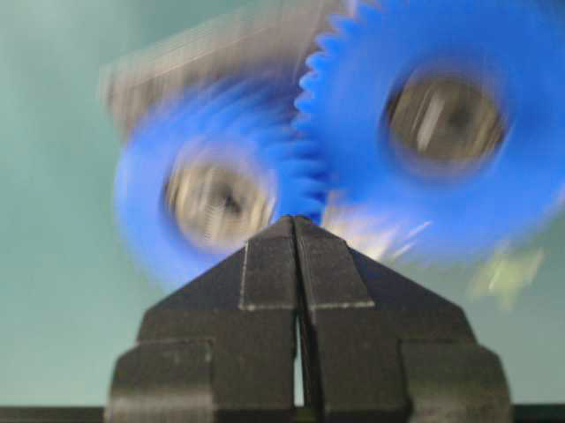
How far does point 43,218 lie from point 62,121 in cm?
4.8

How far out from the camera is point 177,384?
3.02 inches

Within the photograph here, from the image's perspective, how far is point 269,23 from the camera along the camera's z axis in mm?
188

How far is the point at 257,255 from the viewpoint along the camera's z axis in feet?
0.384

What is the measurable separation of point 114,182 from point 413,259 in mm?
132

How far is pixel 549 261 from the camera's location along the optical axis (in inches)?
9.07

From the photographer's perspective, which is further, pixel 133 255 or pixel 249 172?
pixel 133 255

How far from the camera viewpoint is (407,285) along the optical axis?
0.102 metres

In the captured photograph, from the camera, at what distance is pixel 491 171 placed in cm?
15.5

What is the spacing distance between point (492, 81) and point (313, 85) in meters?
0.047

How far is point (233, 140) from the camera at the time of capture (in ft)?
0.472

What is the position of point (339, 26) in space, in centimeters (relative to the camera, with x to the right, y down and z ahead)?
(1.6, -5.0, 14.9)

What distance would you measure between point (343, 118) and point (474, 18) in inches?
1.58

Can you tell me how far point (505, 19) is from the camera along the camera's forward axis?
0.461 ft

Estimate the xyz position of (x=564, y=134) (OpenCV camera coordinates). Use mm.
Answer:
(74, -22, 148)

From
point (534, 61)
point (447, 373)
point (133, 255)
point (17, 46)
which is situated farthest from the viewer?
point (133, 255)

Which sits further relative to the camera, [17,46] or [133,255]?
[133,255]

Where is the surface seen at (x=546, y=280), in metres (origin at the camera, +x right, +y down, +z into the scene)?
(0.109, 0.025, 0.234)

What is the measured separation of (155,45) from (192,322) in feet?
0.529

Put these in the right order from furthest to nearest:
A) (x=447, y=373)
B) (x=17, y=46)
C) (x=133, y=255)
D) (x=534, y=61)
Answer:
(x=133, y=255) → (x=17, y=46) → (x=534, y=61) → (x=447, y=373)

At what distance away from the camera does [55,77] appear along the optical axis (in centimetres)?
23.5

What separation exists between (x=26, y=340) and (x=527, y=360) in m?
0.240

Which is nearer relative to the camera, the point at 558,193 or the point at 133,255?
the point at 558,193
